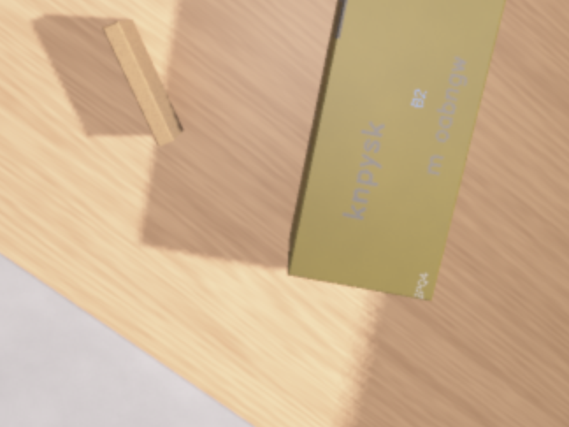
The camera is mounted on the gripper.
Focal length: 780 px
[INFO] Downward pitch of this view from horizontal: 75°
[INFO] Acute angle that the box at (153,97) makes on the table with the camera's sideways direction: 67°
